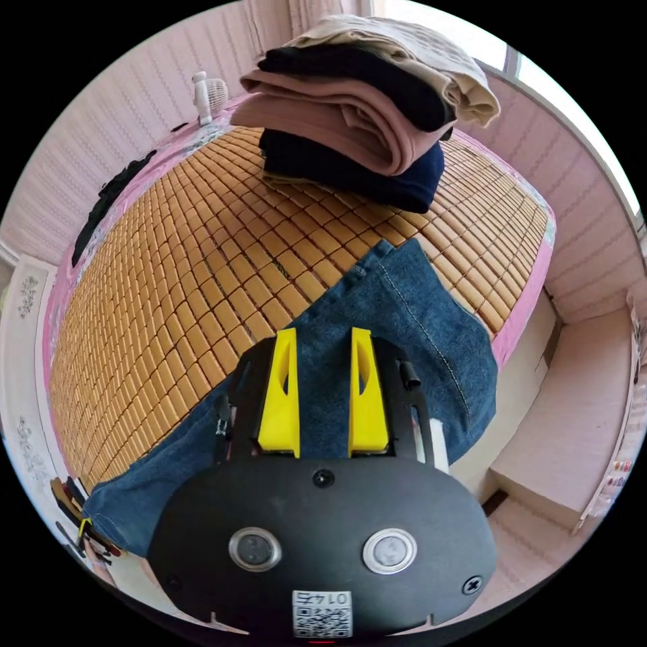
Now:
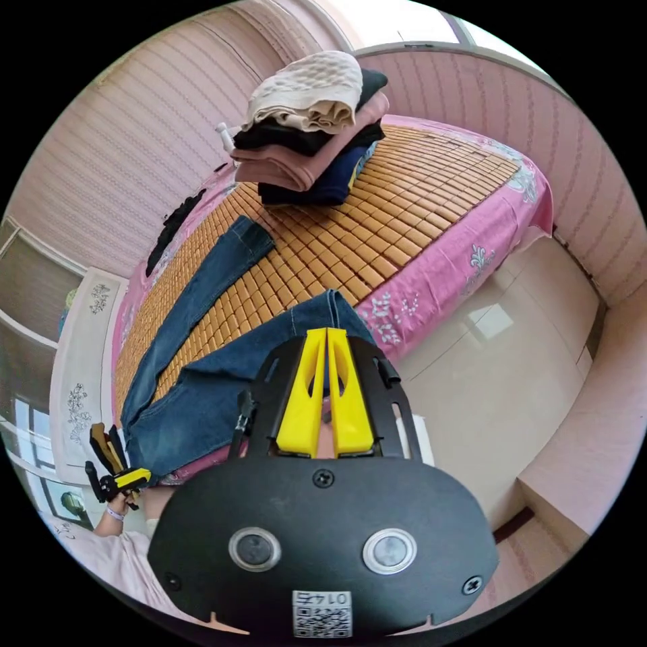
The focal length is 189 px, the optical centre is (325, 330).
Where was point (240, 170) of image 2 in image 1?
[249, 106]
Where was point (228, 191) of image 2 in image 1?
[189, 152]
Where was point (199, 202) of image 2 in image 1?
[145, 166]
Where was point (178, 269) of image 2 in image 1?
[108, 262]
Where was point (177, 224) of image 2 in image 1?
[114, 193]
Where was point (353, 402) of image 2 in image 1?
moved
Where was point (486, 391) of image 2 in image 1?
hidden
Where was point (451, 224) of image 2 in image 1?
[525, 284]
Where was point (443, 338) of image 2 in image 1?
hidden
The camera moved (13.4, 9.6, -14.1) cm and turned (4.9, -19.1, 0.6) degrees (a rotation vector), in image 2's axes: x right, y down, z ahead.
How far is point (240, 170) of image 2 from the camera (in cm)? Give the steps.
In image 1: (249, 106)
Lens distortion: too large to triangulate
Depth ≈ 29.3 cm
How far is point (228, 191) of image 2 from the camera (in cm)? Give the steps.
In image 1: (189, 152)
Lens distortion: too large to triangulate
Depth ≈ 62.9 cm
